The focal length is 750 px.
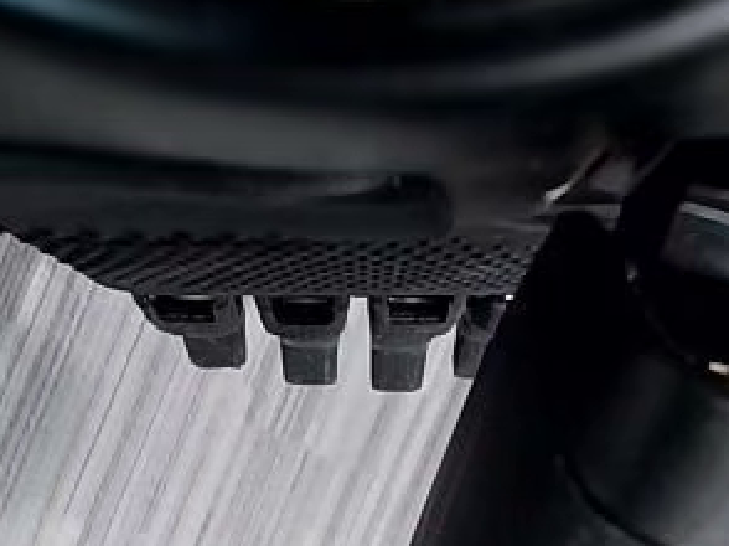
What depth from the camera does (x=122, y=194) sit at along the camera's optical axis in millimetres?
68

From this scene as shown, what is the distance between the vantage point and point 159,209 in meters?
0.072

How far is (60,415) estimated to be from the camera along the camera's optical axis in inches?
28.40

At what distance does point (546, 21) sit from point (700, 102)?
1.2cm

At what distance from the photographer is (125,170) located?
0.211ft

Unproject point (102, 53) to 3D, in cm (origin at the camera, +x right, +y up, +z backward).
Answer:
(-1.7, 1.4, -5.4)

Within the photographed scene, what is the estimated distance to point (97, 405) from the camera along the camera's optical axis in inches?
29.68

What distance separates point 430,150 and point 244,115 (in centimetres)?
1.4

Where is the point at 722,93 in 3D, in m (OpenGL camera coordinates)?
(0.024, 0.012, -0.053)

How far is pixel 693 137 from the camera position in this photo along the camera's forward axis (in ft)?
0.191

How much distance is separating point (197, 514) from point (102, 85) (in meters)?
0.900

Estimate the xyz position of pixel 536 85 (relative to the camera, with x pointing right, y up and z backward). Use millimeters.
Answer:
(11, 12, -53)

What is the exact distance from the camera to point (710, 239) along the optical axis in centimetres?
6.0

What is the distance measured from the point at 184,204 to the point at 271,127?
0.016 meters

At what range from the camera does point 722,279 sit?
0.201ft

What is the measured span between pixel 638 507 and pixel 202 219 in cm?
4.7

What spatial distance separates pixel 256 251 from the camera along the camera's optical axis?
98 mm
